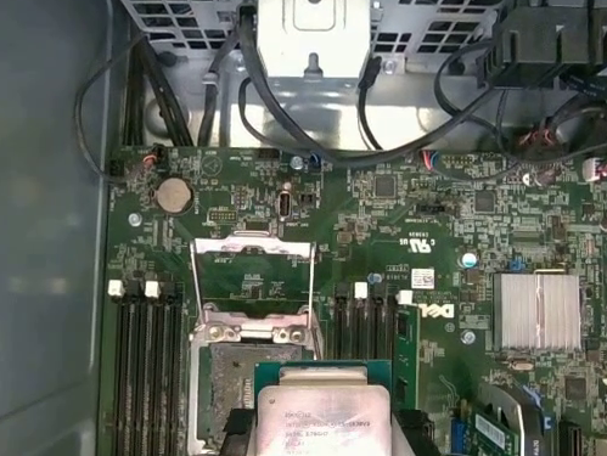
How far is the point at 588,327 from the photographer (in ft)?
0.903

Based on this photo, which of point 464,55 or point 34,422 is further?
point 464,55

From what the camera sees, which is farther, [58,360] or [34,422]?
[58,360]

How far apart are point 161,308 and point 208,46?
15.9 centimetres

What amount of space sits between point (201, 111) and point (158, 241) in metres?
0.088

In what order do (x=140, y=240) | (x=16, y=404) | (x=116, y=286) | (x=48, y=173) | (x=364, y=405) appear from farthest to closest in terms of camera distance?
(x=140, y=240) → (x=116, y=286) → (x=48, y=173) → (x=16, y=404) → (x=364, y=405)

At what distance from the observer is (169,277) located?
0.278 m

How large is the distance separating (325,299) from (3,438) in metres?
0.166

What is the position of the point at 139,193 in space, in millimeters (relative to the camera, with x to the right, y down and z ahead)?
(-97, -20, 284)

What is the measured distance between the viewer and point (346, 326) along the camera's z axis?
0.273 m

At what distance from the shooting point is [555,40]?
0.702ft

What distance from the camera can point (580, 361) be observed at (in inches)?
10.76

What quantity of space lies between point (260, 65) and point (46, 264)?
0.135 m

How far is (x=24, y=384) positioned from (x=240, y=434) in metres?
0.127

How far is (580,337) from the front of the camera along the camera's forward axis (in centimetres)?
27.4

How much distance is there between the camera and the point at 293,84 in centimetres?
21.3

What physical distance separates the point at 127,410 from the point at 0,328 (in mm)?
107

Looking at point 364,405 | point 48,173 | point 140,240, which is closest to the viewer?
point 364,405

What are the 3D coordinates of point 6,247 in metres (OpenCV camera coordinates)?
(-0.119, 0.008, 0.190)

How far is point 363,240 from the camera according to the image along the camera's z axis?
281mm

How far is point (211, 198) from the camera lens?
0.283 m

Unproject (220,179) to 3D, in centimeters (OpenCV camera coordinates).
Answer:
(-4.9, -2.9, 28.5)

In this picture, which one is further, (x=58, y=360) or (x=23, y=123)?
(x=58, y=360)
